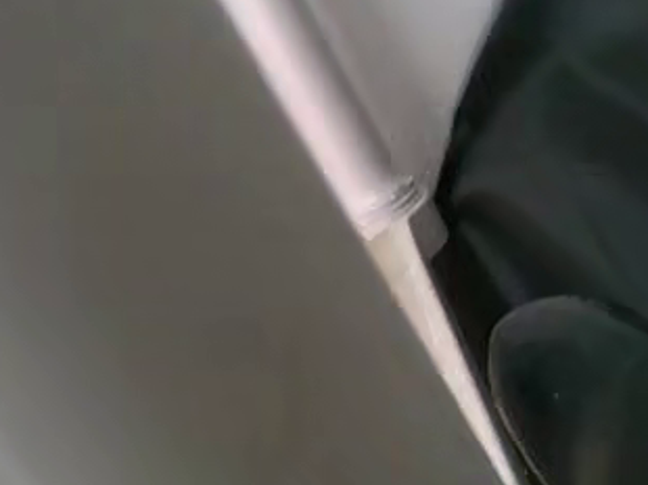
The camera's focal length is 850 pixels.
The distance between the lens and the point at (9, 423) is 6.7 centimetres.
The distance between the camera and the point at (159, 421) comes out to 6.8 centimetres.
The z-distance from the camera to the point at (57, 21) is 7.0 centimetres.
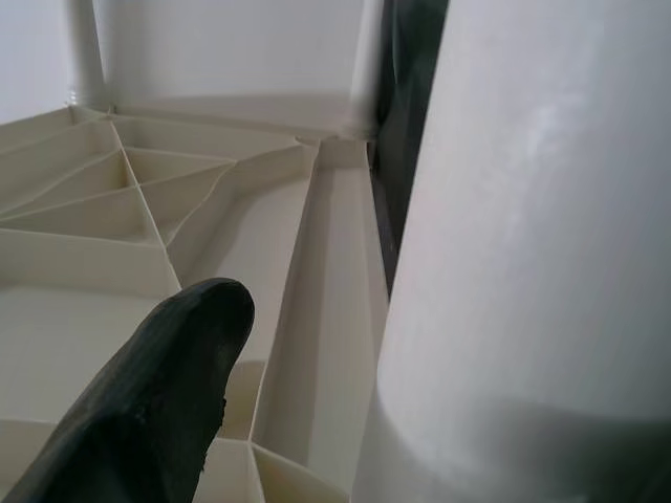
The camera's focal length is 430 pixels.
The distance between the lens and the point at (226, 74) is 46.8 centimetres.
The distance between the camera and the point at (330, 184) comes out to 40.3 centimetres.
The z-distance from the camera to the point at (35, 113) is 46.4 centimetres.
